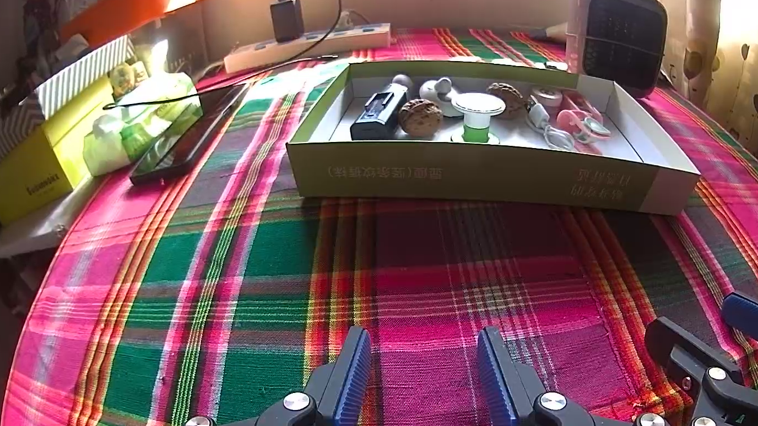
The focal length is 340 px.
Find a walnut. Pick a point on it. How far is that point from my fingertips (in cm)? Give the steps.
Where the fingertips would meet: pixel (422, 339), depth ≈ 13.1 cm
Walnut: pixel (418, 116), depth ≈ 21.1 cm
Ahead = object depth − fingertip depth = 21.1 − 13.1 = 8.0 cm
Right of the fingertips ≈ -0.3 cm
Down from the fingertips ≈ -12.3 cm
Total distance = √(ahead² + right² + down²) = √(8.0² + (-0.3)² + (-12.3)²) = 14.7 cm
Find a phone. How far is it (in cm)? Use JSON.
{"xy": [180, 146], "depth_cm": 25.2}
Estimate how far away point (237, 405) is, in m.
0.11
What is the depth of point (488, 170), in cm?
16.4
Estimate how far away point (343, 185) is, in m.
0.18
